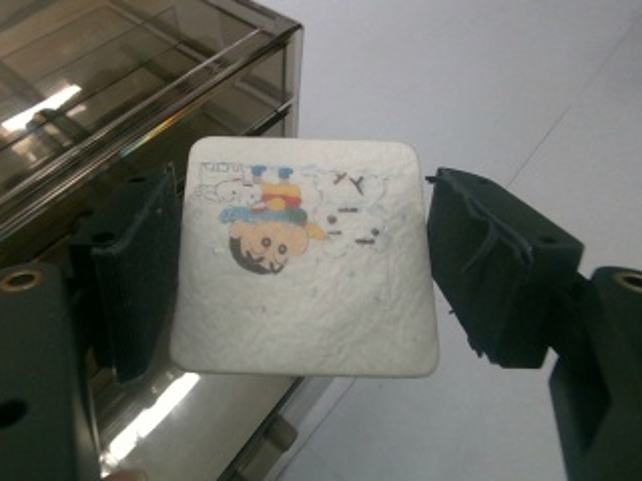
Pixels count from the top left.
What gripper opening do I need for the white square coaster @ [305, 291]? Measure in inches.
2.0 inches
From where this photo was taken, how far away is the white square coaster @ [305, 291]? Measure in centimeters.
8.7 centimeters
